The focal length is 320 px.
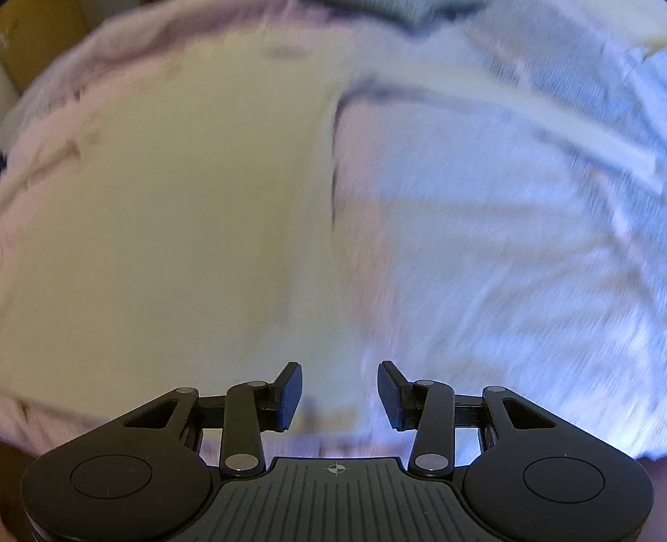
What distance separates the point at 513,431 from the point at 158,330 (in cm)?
23.2

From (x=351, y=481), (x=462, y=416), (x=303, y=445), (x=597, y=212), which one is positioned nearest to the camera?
(x=351, y=481)

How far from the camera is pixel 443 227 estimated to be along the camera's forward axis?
0.248 metres

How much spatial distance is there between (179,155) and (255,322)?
0.221 metres

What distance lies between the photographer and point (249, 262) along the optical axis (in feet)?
0.776

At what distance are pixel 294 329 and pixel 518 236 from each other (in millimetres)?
200

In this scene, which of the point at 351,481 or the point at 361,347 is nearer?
the point at 351,481

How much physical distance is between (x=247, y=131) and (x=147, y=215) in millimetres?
138

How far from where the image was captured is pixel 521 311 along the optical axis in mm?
209

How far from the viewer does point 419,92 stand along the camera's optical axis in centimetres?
33.7

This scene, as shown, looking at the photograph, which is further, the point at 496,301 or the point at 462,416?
the point at 496,301

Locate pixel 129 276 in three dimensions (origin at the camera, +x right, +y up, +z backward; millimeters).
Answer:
(-176, -1, -237)

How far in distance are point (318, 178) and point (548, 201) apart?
0.223 m

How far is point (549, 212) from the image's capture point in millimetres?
253

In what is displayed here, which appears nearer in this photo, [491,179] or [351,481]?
[351,481]

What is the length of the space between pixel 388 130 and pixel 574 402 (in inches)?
11.66

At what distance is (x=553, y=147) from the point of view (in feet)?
0.952

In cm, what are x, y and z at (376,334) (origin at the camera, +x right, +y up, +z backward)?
(2.9, -4.2, -20.9)

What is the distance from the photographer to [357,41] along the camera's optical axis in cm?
44.4

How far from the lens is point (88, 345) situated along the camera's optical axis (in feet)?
0.681

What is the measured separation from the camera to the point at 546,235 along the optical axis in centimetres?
24.1

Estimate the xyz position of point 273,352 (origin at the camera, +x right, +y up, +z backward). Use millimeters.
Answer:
(-40, -53, -203)

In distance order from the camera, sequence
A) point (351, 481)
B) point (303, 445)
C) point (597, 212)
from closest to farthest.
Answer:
point (351, 481)
point (303, 445)
point (597, 212)
